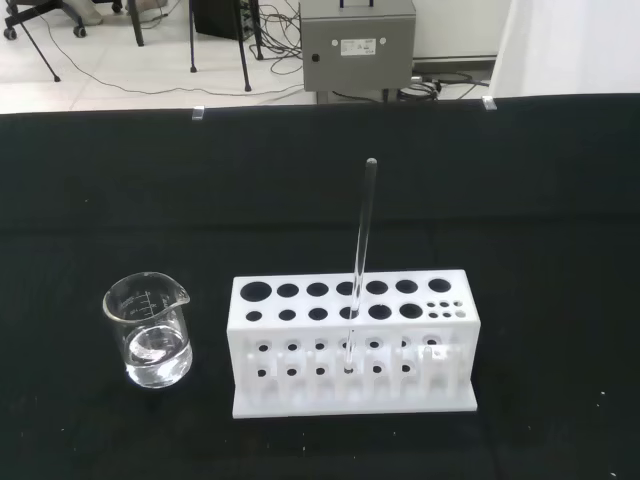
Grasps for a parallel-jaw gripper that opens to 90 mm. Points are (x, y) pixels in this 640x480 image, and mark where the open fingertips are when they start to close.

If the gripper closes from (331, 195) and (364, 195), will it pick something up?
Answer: No

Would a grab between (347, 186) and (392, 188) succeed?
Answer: Yes

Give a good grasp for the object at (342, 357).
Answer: [[337, 204], [383, 176]]

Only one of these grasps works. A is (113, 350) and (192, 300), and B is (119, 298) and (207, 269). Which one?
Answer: A

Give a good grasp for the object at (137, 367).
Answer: [[101, 331], [197, 302]]

